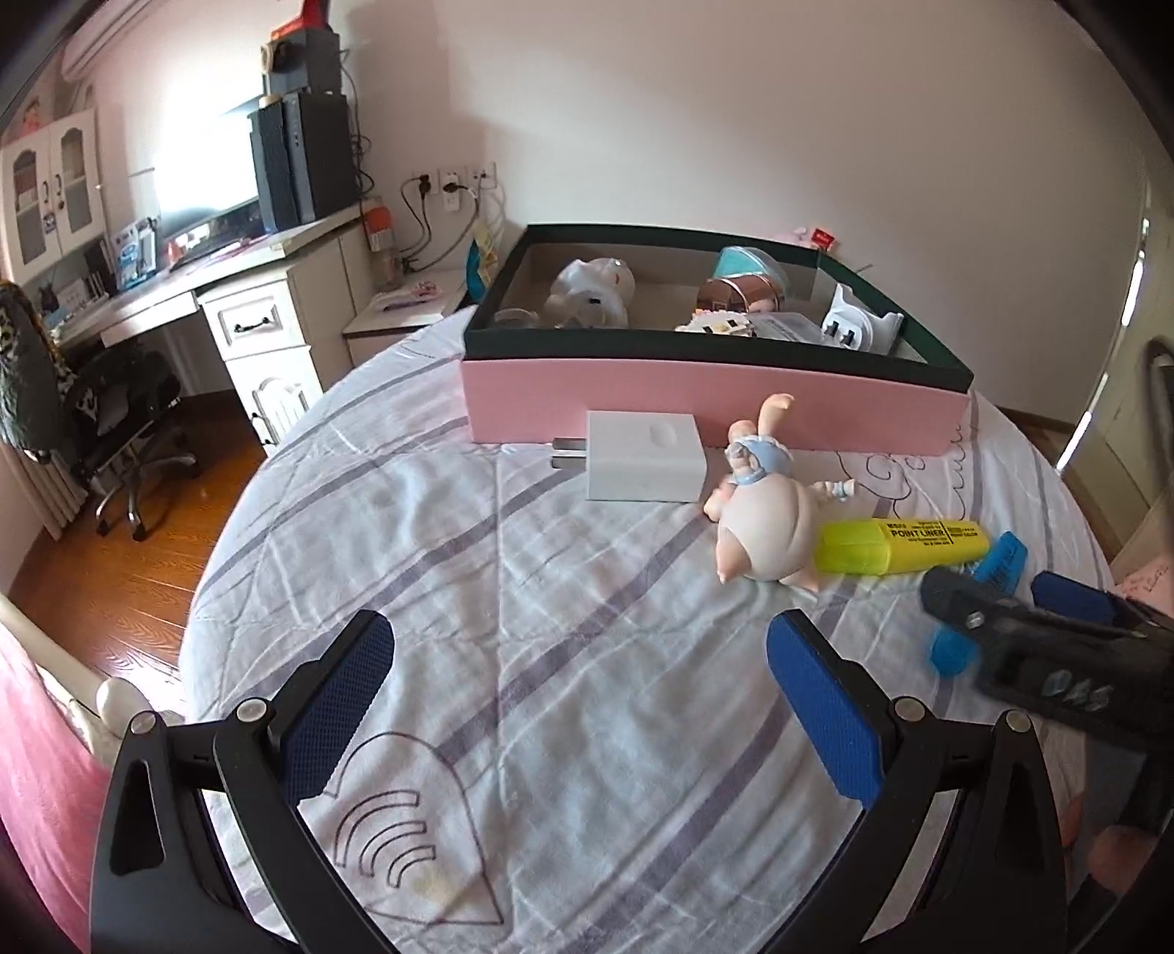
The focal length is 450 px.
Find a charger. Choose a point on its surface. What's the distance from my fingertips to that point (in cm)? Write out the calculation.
Where the fingertips would meet: pixel (575, 600), depth ≈ 13.1 cm
Charger: pixel (642, 456), depth ≈ 18.3 cm
Forward = object depth − fingertip depth = 18.3 − 13.1 = 5.2 cm
Right of the fingertips ≈ 2.7 cm
Down from the fingertips ≈ -4.6 cm
Total distance = √(forward² + right² + down²) = √(5.2² + 2.7² + (-4.6)²) = 7.4 cm
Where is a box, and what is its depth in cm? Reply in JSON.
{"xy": [704, 400], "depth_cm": 20.1}
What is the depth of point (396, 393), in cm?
24.8
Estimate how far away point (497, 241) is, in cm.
121.8
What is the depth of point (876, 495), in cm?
19.2
